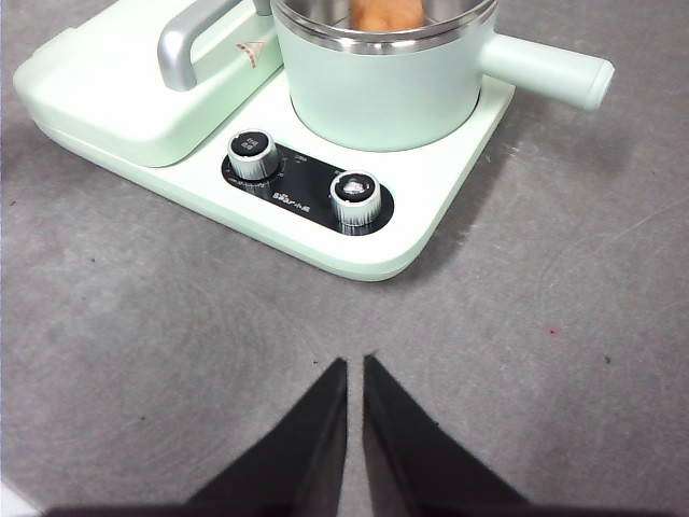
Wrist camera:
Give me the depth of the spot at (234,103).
0.385 m
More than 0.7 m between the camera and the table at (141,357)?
no
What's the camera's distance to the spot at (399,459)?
0.076 m
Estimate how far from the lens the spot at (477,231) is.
0.385 m
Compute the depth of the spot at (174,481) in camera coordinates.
0.291 m
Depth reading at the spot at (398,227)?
0.321 m
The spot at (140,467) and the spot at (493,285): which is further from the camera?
the spot at (493,285)
